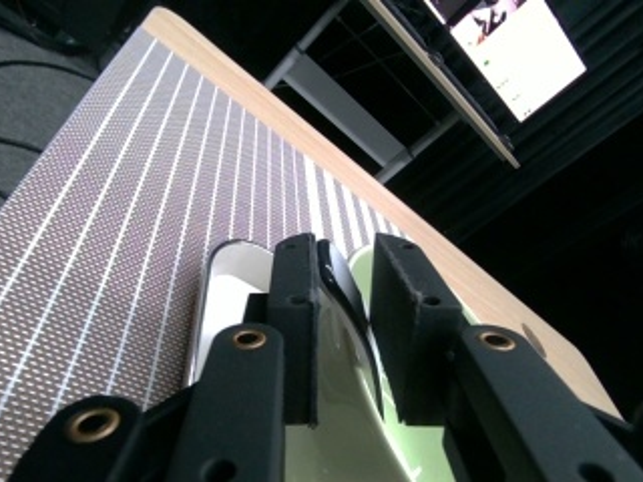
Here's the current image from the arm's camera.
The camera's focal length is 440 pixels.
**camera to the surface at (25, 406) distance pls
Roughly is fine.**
11 cm

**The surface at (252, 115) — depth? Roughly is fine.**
34 cm

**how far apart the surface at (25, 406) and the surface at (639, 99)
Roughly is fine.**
291 cm

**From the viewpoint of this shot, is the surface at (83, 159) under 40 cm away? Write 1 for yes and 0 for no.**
1

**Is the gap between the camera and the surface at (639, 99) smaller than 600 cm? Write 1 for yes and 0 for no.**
1

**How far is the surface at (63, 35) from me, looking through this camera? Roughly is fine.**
132 cm

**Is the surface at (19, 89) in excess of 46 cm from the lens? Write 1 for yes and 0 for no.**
1

